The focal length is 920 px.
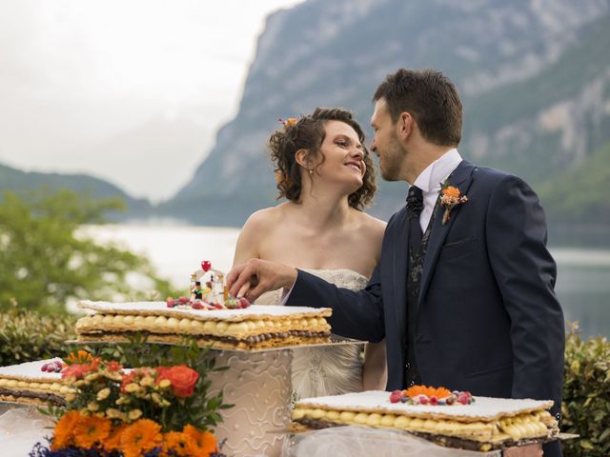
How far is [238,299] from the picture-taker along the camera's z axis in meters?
4.13

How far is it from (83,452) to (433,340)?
1.78 m

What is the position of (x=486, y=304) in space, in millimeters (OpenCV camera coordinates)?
(871, 364, 4410)

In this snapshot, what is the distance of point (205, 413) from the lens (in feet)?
11.5

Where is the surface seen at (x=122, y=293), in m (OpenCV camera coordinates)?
(-5.75, 2.06, 28.94)

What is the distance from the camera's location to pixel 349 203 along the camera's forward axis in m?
6.36

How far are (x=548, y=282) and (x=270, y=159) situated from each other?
2709mm

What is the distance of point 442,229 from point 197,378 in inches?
64.8

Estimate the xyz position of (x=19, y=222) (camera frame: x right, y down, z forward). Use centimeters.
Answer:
(-924, -20, 2975)

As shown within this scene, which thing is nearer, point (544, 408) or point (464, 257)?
point (544, 408)

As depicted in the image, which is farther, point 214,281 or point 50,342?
point 50,342

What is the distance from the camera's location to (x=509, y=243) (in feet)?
14.1

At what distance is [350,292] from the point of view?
4.86 metres

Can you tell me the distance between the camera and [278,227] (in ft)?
19.9

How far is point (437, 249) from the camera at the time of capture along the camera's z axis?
452 cm

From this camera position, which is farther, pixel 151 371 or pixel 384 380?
pixel 384 380

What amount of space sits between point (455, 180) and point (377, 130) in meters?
0.53

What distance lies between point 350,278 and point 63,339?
4275 millimetres

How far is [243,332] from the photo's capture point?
11.5 feet

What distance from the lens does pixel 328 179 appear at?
5.89m

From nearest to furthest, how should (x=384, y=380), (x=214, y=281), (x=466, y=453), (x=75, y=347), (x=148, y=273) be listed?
(x=466, y=453) → (x=214, y=281) → (x=384, y=380) → (x=75, y=347) → (x=148, y=273)

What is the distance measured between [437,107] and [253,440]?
2078mm

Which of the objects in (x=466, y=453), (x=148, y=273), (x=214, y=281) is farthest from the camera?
(x=148, y=273)
